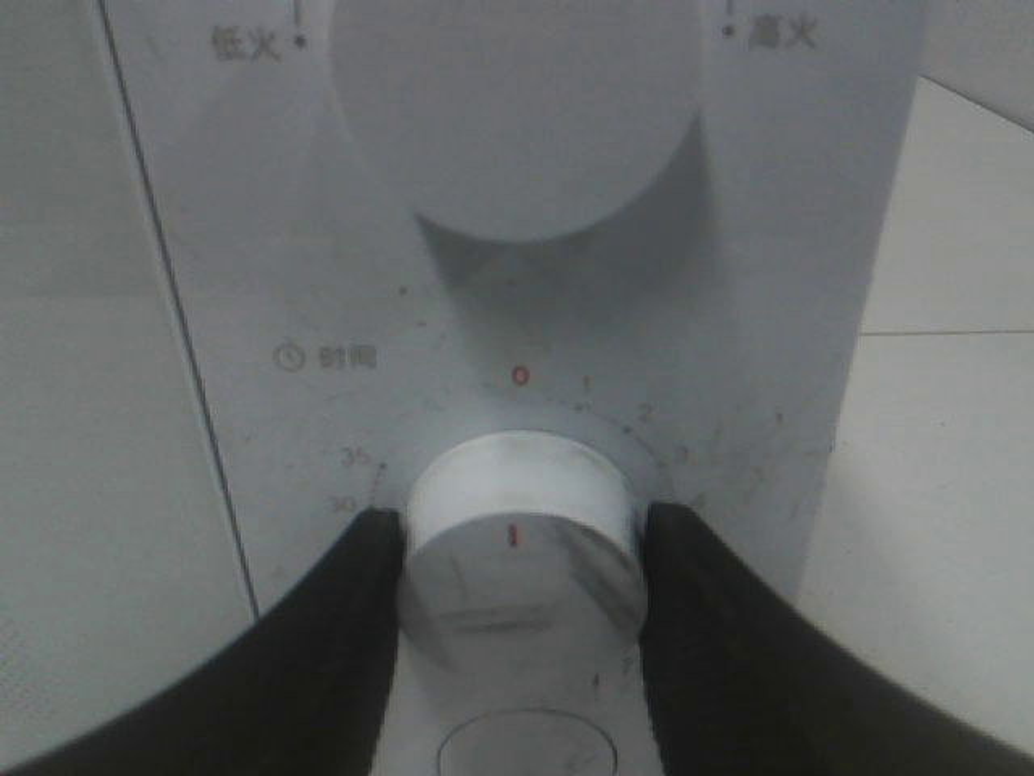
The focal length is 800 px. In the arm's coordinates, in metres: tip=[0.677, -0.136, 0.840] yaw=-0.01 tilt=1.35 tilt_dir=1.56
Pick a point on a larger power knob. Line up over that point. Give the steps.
Larger power knob: at (517, 97)
Where the gripper would land: (518, 566)
Gap right in the image ≈ -0.002 m
Gap up in the image ≈ -0.003 m
Image right, in the arm's axes = (cos(yaw), sin(yaw)) = (cos(-0.01), sin(-0.01)) = (1.000, -0.010)
Image up, in the arm's axes = (-sin(yaw), cos(yaw)) = (0.010, 1.000)
Move = gap right · image right + gap up · image up = -0.002 · (1.000, -0.010) + (-0.003) · (0.010, 1.000) = (-0.002, -0.003) m
Goal = tip + move = (0.677, -0.136) + (-0.002, -0.003) = (0.675, -0.139) m
Length of the move = √((-0.002)² + (-0.003)²) = 0.004 m
Lined up to begin with (within 0.02 m)? 0.004 < 0.02, so yes
